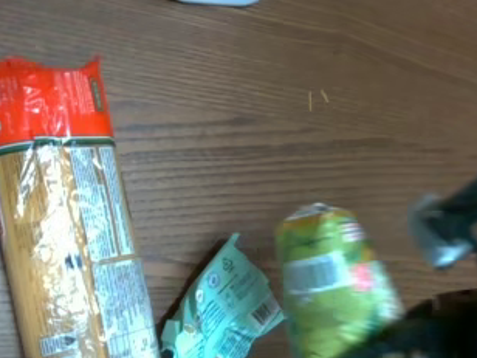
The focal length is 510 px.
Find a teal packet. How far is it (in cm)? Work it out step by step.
Pixel: (228, 313)
Edges: (182, 300), (245, 354)
Size in pixels = √((245 − 182)² + (354 − 300)²) = 83 px
True size ≈ 6.4 cm
Depth = focal length × true size ÷ size in pixels = 510 × 6.4 ÷ 83 = 39.3 cm
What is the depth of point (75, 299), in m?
0.316
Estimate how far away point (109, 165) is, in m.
0.339
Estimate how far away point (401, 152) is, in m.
0.523
